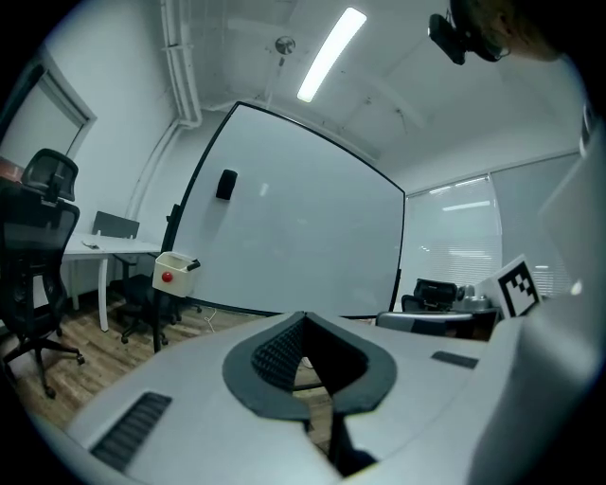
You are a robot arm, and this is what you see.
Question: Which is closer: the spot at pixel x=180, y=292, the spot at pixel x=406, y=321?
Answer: spot at pixel x=406, y=321

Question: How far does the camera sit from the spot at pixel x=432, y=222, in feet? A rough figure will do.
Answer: 5

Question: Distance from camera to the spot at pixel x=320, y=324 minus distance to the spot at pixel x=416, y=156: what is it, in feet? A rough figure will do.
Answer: -5

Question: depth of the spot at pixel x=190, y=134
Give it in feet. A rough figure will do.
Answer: 5

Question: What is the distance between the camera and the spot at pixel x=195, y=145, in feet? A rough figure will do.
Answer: 6

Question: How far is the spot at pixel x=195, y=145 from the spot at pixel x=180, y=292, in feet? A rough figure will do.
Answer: 8

